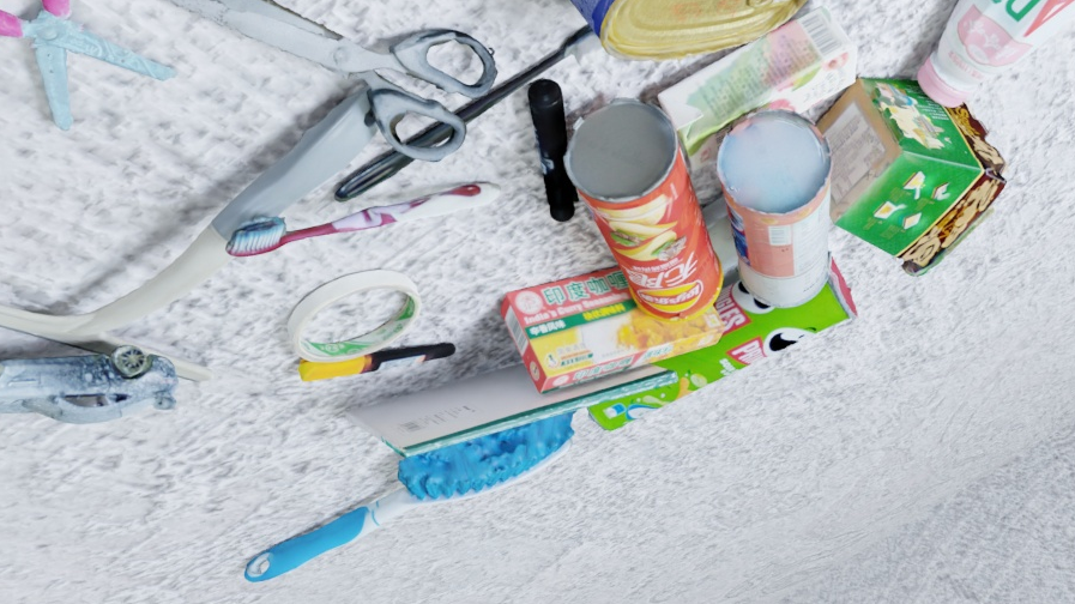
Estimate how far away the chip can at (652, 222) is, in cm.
73.5
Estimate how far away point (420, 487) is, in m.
0.92
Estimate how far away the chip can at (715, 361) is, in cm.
91.6
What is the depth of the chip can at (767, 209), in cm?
74.7
